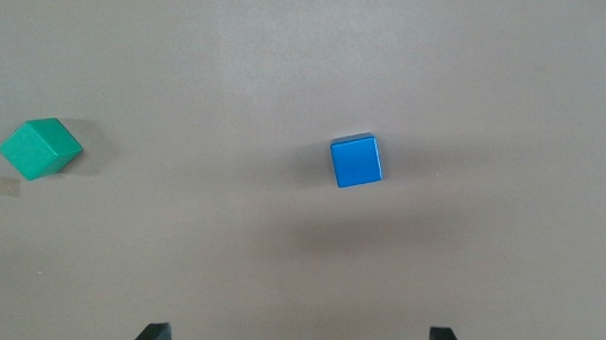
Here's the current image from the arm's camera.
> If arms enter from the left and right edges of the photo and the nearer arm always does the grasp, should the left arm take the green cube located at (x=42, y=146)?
yes
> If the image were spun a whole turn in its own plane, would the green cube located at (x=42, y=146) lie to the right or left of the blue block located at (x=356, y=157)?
left
